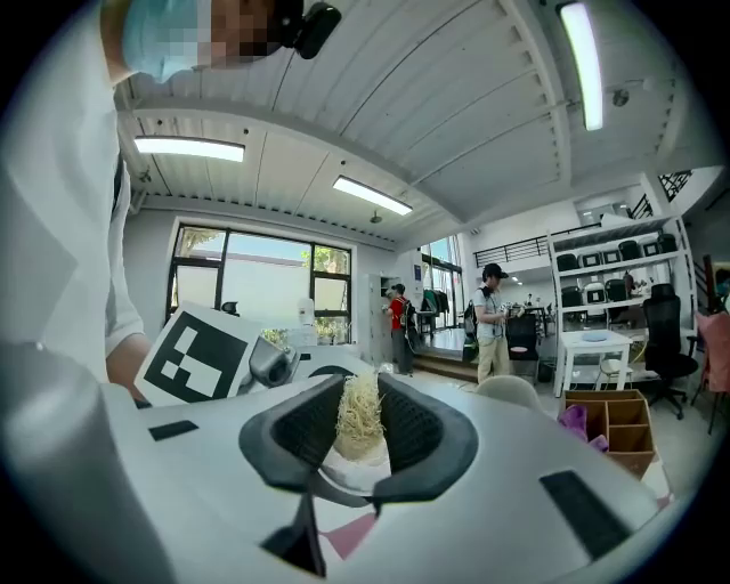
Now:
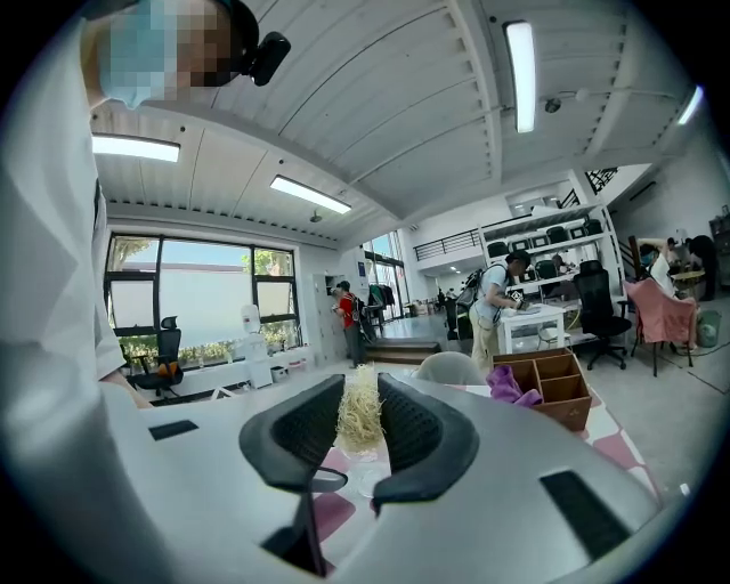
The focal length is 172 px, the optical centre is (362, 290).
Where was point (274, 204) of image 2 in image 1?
[335, 204]
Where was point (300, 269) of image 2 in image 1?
[356, 268]
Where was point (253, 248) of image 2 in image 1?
[313, 245]
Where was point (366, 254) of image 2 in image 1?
[423, 258]
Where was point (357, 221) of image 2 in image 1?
[417, 223]
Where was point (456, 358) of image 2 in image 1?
[516, 384]
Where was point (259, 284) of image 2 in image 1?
[316, 280]
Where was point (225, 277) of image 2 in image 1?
[284, 270]
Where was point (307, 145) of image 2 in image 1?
[368, 146]
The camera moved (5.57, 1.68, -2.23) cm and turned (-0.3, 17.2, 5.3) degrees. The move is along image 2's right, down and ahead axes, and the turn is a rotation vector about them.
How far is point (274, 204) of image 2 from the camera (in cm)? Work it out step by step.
Same point in image 1: (335, 204)
Lens distortion: too large to triangulate
Depth by eye ~ 247.9 cm
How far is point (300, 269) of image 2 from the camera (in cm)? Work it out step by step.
Same point in image 1: (356, 268)
Lens distortion: small
With the camera's turn undone = (356, 268) rotated by (0.3, -17.2, -5.3) degrees = (300, 269)
Parallax in x = 300 - 300 = 0 px, too small to triangulate
Depth by eye ~ 358.0 cm
